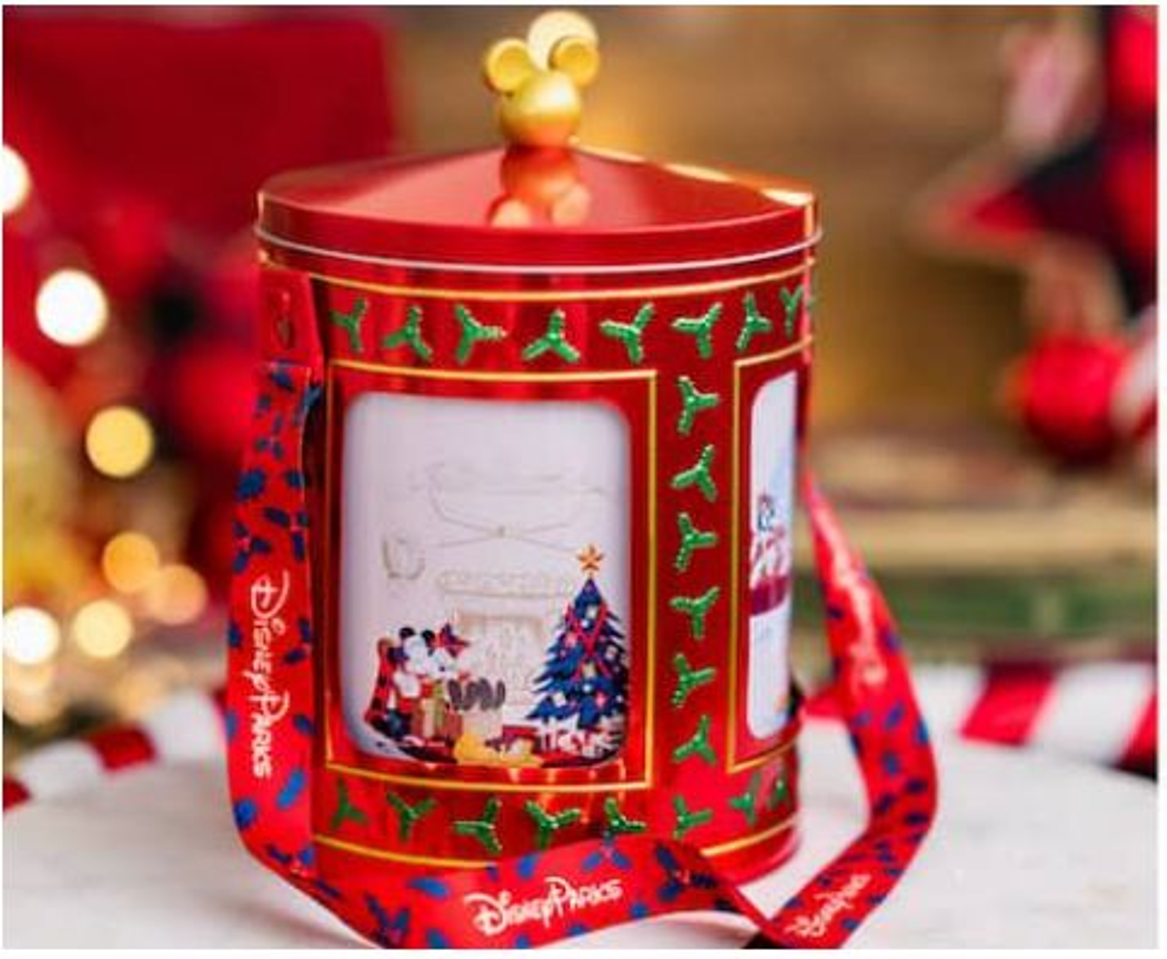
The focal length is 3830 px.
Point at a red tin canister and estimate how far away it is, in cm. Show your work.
Location: (520, 508)
Endpoints: (484, 921), (585, 37)
Apparent size = √((585 − 484)² + (921 − 37)²) = 890 px
Real size ≈ 24.4 cm
Distance = focal length × real size ÷ apparent size = 3830 × 24.4 ÷ 890 = 105.0 cm
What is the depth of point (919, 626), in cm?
150.3
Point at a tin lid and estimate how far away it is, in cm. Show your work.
Location: (535, 192)
Endpoints: (264, 187), (810, 196)
Apparent size = √((810 − 264)² + (196 − 187)²) = 546 px
Real size ≈ 14.9 cm
Distance = focal length × real size ÷ apparent size = 3830 × 14.9 ÷ 546 = 104.5 cm
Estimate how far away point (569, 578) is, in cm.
104.0
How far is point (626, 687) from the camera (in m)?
1.055
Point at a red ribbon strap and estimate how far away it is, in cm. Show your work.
Location: (576, 865)
Endpoints: (233, 672), (914, 851)
Apparent size = √((914 − 233)² + (851 − 672)²) = 704 px
Real size ≈ 19.5 cm
Distance = focal length × real size ÷ apparent size = 3830 × 19.5 ÷ 704 = 106.1 cm
